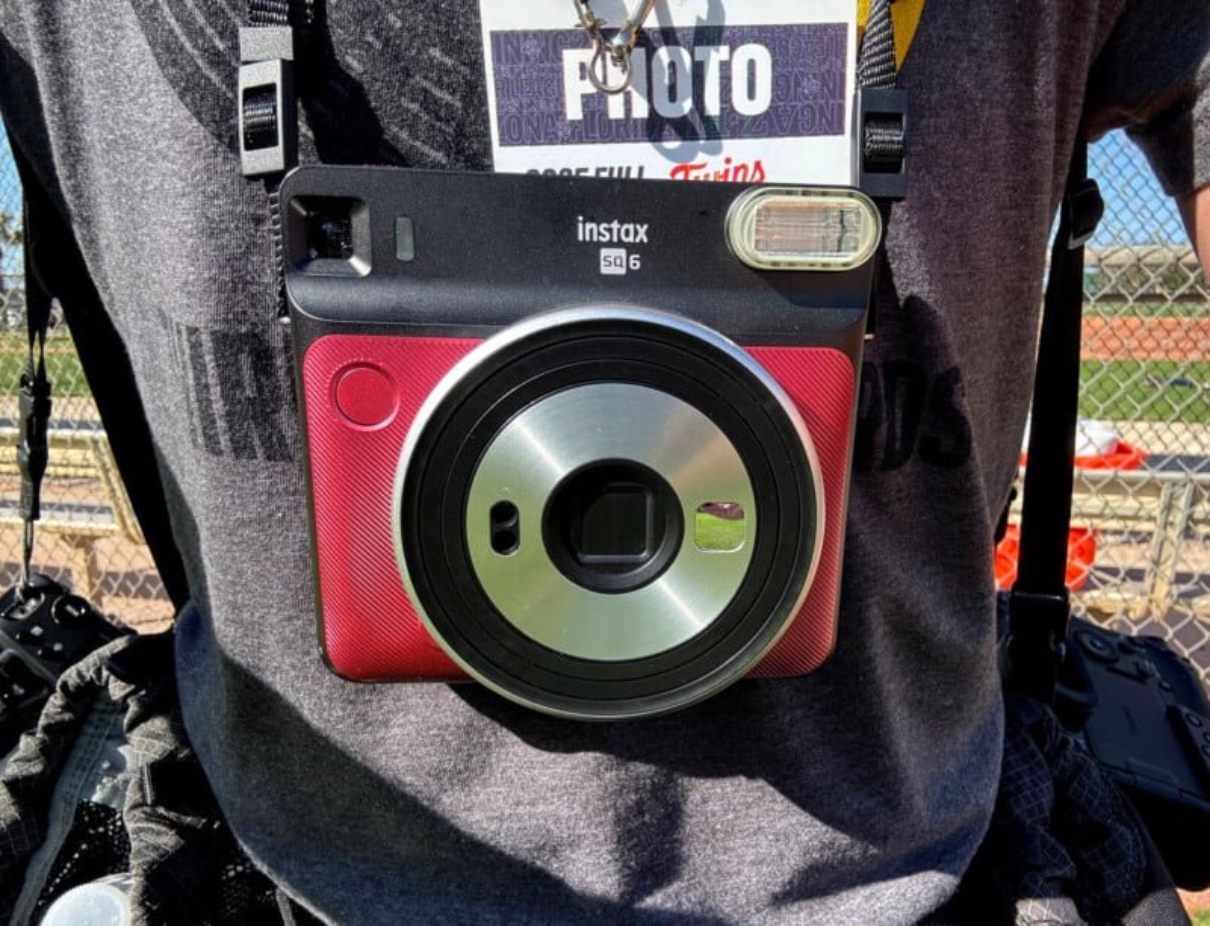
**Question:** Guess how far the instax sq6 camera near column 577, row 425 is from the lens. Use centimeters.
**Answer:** 26.7

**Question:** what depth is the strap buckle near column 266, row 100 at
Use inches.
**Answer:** 11.2

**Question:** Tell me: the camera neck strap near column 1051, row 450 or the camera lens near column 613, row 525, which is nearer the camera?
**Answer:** camera lens

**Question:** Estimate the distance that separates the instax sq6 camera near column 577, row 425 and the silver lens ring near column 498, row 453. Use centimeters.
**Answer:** 1.7

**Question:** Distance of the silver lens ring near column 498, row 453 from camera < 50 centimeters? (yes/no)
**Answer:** Yes.

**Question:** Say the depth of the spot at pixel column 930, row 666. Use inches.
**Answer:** 13.6

